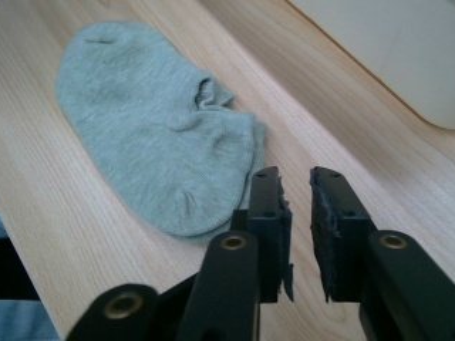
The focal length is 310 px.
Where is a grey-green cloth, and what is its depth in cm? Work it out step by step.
Position in the image: (175, 147)
Endpoints: (105, 176), (208, 72)
Size in the image = √((208 − 105)² + (176 − 72)²) = 146 px
Actual size ≈ 8.3 cm
Depth = focal length × actual size / size in the image = 310 × 8.3 / 146 = 17.6 cm
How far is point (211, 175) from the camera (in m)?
0.166
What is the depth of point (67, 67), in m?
0.184
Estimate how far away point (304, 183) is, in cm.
16.7
